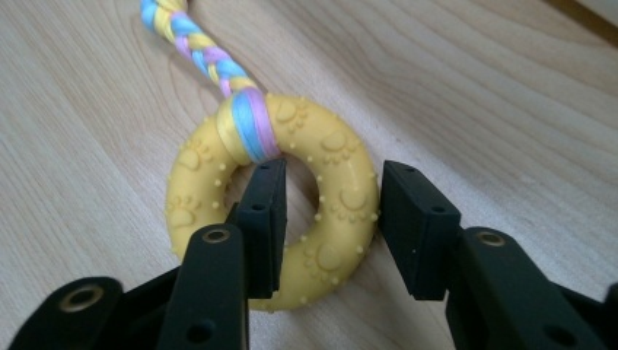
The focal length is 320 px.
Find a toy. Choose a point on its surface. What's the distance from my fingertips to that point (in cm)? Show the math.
Where the fingertips would meet: pixel (333, 193), depth ≈ 11.2 cm
Toy: pixel (258, 127), depth ≈ 9.3 cm
Ahead = object depth - fingertip depth = 9.3 - 11.2 = -1.9 cm
Right of the fingertips ≈ -2.3 cm
Down from the fingertips ≈ -2.0 cm
Total distance = √(ahead² + right² + down²) = √((-1.9)² + (-2.3)² + (-2.0)²) = 3.6 cm
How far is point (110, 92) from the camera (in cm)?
13.4
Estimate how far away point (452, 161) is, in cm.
11.3
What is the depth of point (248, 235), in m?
0.07
